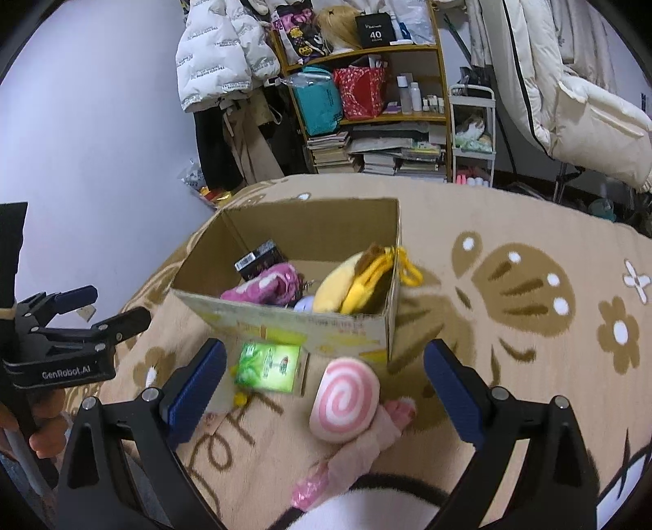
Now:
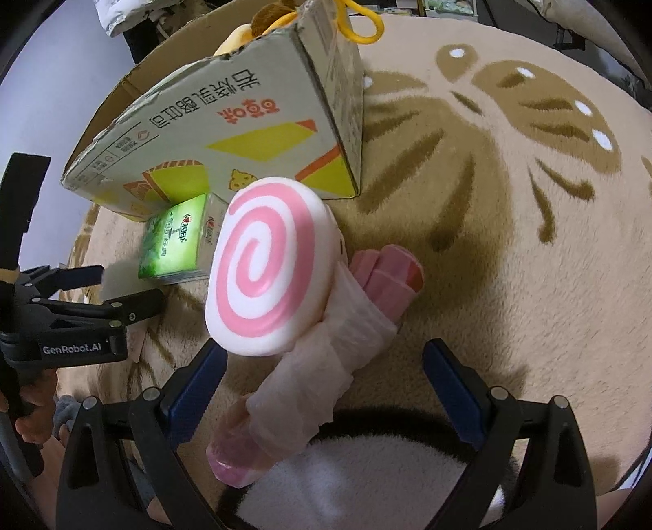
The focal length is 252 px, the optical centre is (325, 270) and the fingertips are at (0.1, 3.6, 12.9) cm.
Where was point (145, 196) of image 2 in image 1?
[248, 330]
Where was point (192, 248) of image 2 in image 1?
[290, 379]
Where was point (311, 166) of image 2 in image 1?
[369, 352]
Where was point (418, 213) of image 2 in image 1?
[419, 376]
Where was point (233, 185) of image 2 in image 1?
[319, 348]
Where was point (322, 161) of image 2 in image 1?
[376, 352]
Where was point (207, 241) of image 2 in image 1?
[298, 375]
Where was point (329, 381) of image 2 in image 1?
[373, 453]
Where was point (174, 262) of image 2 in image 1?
[274, 384]
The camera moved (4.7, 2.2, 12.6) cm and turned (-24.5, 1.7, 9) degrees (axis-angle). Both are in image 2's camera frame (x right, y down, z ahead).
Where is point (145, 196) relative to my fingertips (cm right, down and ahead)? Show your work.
Same point in image 1: (248, 330)
Lens distortion: too large to triangulate
Depth ~ 15.5 cm
Right of the camera ~ -14.2 cm
Down from the camera ~ -5.8 cm
From the fingertips = (right, down, depth) - fingertips = (-14.2, -5.8, 15.5) - (0.1, 3.6, 12.9) = (-14.3, -9.4, 2.6) cm
Would the fingertips close on that exact spot? no
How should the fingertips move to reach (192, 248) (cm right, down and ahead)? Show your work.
Same point in image 1: (290, 379)
Lens distortion: too large to triangulate
Depth ~ 13.7 cm
Right of the camera ~ -8.1 cm
Down from the camera ~ -1.3 cm
From the fingertips = (right, down, depth) - fingertips = (-8.1, -1.3, 13.7) - (0.1, 3.6, 12.9) = (-8.2, -4.9, 0.8) cm
Would the fingertips close on that exact spot? no
